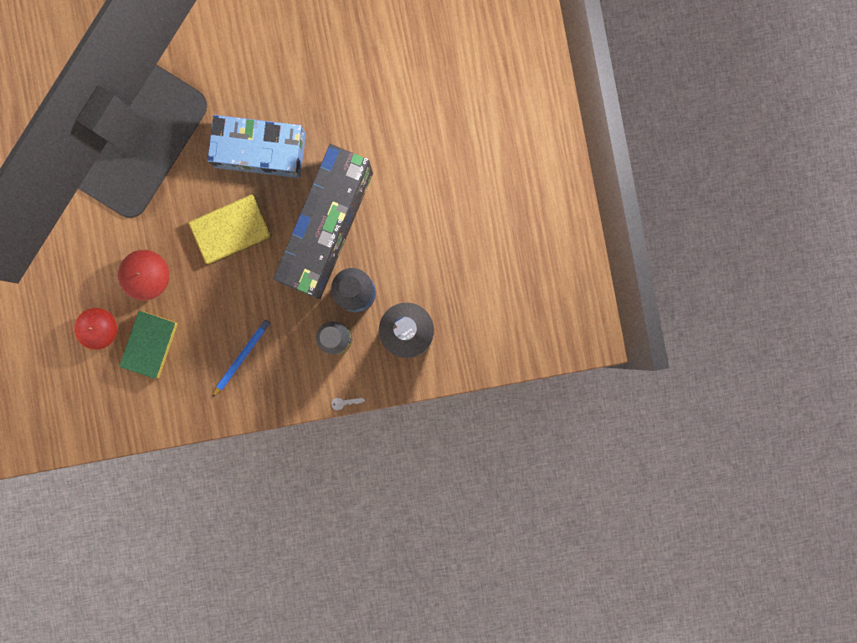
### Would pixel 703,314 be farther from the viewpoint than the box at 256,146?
Yes.

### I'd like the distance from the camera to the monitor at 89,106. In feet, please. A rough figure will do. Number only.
6

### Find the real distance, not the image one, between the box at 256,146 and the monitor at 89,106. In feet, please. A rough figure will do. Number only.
1

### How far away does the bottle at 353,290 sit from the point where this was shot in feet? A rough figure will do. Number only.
7

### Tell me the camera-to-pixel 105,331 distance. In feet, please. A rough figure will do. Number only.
7

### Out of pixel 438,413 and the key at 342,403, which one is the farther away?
pixel 438,413

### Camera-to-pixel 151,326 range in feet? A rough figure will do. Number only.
7

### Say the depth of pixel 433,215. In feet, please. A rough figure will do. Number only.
7

